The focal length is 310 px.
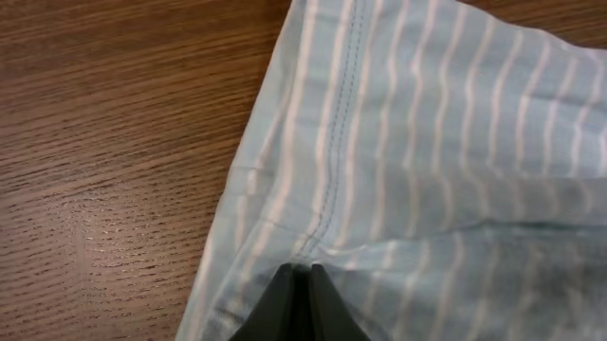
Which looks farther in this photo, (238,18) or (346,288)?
(238,18)

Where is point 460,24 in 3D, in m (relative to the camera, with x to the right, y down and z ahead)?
(0.059, -0.055, 0.114)

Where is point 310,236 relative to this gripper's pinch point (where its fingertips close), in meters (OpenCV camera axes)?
(0.003, -0.012, 0.006)

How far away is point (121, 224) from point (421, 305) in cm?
10.3

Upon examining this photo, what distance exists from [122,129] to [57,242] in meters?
0.044

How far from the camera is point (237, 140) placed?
110mm

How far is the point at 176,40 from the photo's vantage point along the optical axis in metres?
0.117

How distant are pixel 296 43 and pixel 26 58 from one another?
0.332ft

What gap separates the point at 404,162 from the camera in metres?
0.106

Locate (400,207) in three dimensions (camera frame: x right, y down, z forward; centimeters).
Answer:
(3.2, 1.2, 10.3)

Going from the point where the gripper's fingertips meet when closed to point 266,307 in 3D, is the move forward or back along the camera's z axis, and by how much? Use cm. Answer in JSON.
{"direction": "back", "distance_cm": 2.9}

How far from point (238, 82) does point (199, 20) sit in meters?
0.031

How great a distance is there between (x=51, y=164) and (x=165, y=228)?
47mm

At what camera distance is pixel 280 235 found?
101 mm

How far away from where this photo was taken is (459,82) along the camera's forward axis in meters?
0.111

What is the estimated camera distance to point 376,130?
10.8cm

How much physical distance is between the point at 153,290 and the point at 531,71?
0.155 metres

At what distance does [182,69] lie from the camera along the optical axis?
0.115 m

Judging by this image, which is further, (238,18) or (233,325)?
(238,18)

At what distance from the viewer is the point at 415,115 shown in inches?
4.27

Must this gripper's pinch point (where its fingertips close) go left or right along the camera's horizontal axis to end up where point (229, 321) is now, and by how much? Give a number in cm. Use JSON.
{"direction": "left", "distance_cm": 2.3}

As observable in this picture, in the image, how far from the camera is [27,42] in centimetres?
11.5

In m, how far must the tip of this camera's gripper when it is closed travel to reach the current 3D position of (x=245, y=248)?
0.021

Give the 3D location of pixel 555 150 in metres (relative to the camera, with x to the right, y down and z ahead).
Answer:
(0.089, -0.008, 0.108)

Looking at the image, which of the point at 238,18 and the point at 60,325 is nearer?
the point at 60,325
